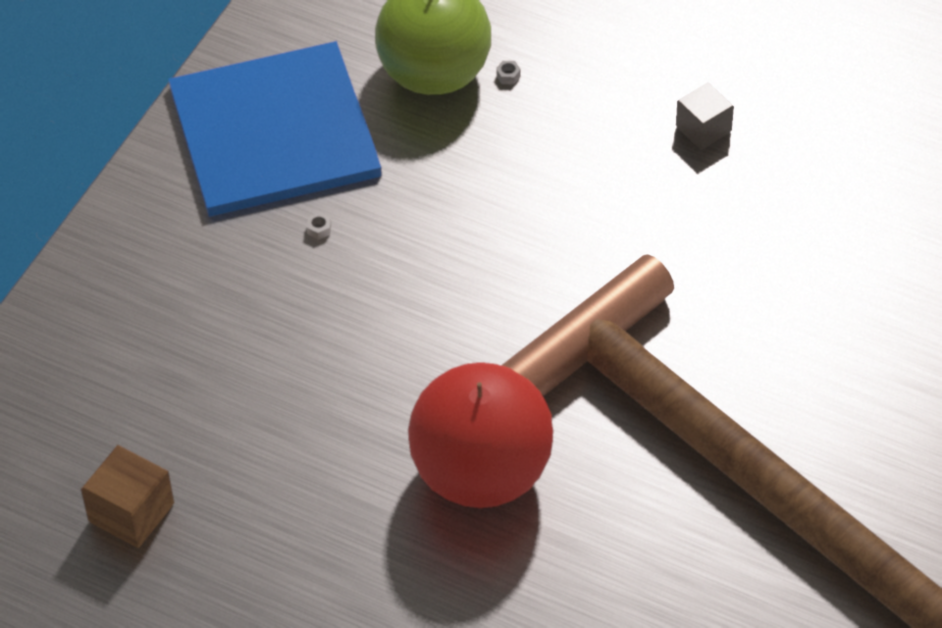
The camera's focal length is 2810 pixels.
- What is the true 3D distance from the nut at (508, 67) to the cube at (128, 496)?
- roughly 0.37 meters
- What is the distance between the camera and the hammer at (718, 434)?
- roughly 1.46 meters
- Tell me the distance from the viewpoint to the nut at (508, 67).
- roughly 1.65 meters
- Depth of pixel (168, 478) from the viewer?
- roughly 1.45 meters
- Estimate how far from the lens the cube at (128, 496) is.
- roughly 1.43 meters
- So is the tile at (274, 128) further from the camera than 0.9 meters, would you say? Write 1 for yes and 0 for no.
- 1
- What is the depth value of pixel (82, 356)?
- roughly 1.53 meters
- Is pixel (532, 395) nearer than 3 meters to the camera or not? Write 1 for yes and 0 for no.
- 1
